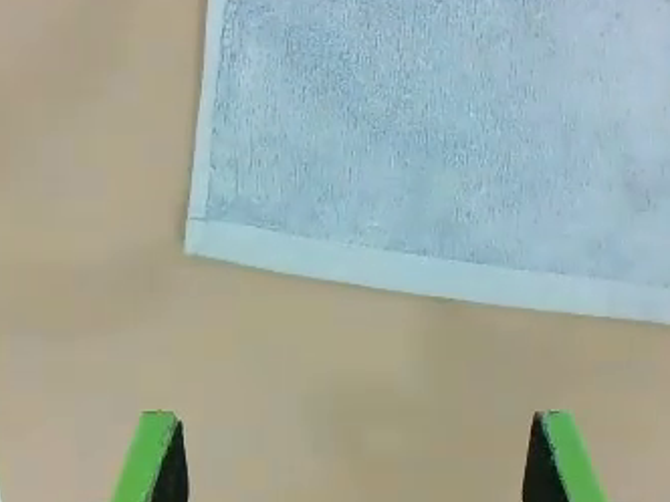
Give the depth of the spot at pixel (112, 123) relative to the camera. 0.296 m
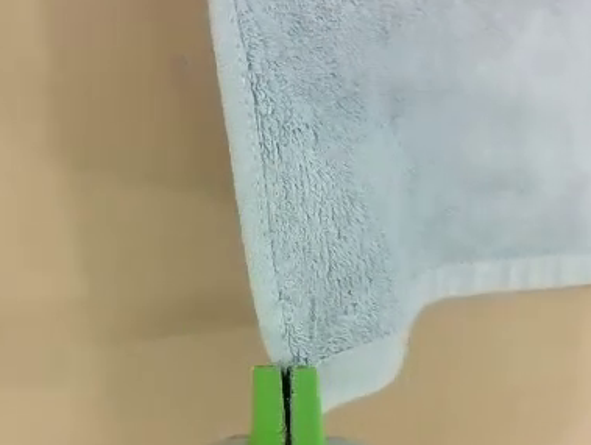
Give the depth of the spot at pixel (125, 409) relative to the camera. 0.243 m
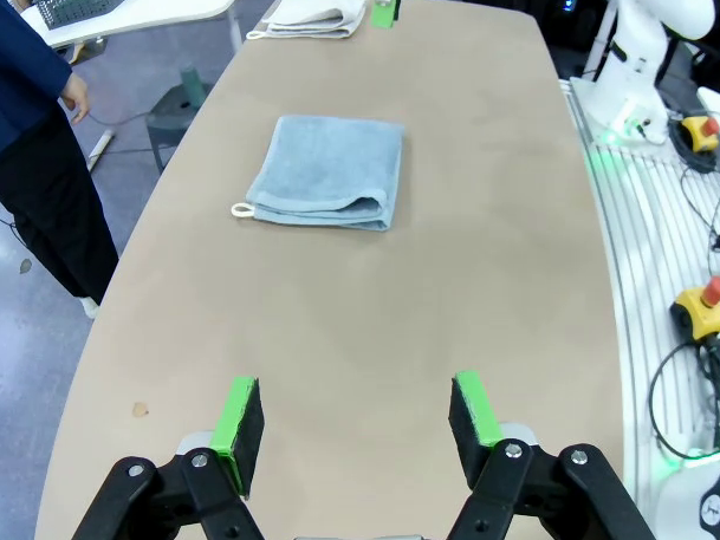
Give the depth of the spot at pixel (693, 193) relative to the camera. 0.721 m
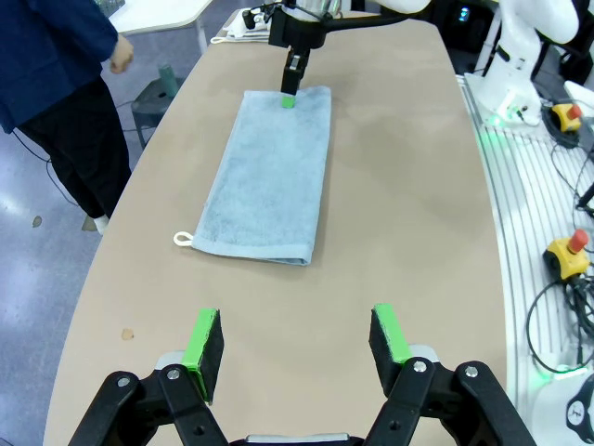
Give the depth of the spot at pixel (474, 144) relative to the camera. 0.544 m
